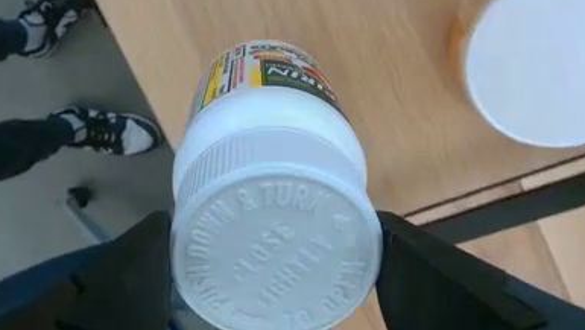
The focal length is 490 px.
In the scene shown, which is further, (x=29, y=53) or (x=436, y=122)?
(x=29, y=53)

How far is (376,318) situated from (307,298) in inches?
12.32

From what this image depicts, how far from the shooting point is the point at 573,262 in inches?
14.10

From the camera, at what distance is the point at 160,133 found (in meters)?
1.182

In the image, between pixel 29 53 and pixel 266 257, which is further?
pixel 29 53

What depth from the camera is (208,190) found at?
92mm

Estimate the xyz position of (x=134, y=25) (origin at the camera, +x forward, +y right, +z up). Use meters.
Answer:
(0.204, -0.068, 0.061)

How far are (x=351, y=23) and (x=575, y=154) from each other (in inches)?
3.69

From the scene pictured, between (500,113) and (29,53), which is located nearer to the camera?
(500,113)

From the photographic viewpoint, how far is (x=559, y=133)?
5.13 inches

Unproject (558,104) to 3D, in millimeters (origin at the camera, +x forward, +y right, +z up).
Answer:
(128, 64, 15)

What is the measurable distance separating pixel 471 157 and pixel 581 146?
3.7cm

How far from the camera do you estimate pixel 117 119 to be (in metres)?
1.129

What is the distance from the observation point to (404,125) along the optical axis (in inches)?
7.76

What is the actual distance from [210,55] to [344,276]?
130 mm

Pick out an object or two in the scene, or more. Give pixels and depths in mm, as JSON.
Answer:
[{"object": "white-capped medicine bottle", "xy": [271, 234], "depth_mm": 97}, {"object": "black strip", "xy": [572, 184], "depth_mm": 165}]

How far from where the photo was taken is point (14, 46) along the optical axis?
1077 mm

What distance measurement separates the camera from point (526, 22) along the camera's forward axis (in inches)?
4.87
